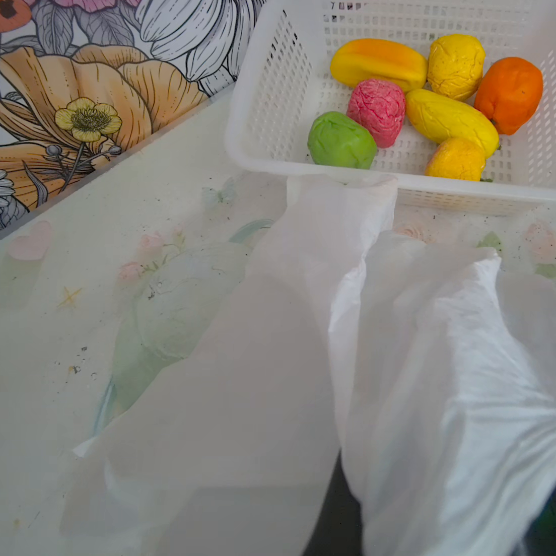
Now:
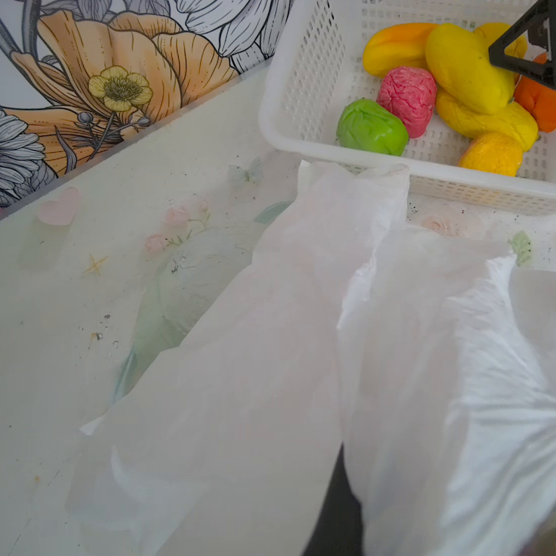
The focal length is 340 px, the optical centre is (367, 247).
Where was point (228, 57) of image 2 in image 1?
[197, 81]
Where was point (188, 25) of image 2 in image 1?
[153, 53]
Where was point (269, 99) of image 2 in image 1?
[235, 121]
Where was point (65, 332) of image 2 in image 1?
[41, 368]
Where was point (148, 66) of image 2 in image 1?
[115, 96]
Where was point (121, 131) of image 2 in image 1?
[92, 161]
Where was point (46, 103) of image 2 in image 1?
[12, 139]
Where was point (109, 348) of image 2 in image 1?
[87, 380]
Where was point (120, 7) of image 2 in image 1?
[82, 40]
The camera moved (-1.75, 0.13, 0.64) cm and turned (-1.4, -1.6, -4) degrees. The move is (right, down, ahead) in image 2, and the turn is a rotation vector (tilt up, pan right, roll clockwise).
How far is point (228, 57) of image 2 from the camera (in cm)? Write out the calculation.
In image 1: (197, 81)
Lens distortion: small, but non-square pixels can throw off triangulation
Depth ≈ 47.1 cm
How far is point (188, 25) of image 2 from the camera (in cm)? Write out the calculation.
In image 1: (153, 53)
Lens distortion: small, but non-square pixels can throw off triangulation
Depth ≈ 41.3 cm
